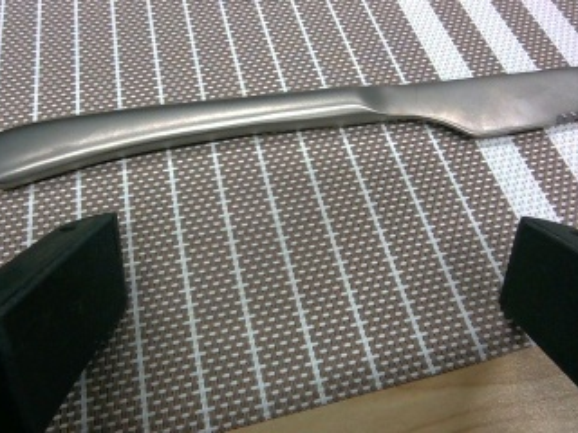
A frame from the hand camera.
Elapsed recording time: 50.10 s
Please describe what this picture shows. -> A metal knife lies on a brown and white striped woven mat over a light wooden surface, with dark gripper fingers visible at the left and right edges.
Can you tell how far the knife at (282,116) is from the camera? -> 4.5 inches
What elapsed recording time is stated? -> The stated elapsed recording time is 50.10 s.
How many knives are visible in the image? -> One knife
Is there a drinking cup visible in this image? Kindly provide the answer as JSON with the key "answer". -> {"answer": "no"}
